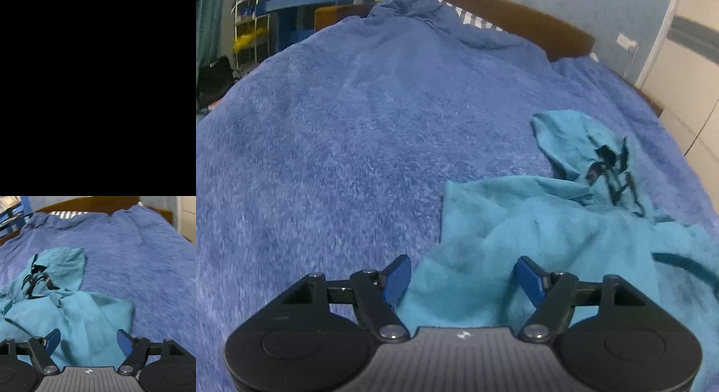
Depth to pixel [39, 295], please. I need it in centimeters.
40.0
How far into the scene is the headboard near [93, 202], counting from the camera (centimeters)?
143.1
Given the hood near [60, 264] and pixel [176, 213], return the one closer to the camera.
hood near [60, 264]
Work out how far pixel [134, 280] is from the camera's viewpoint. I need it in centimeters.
36.8
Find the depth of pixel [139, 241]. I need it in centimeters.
68.1
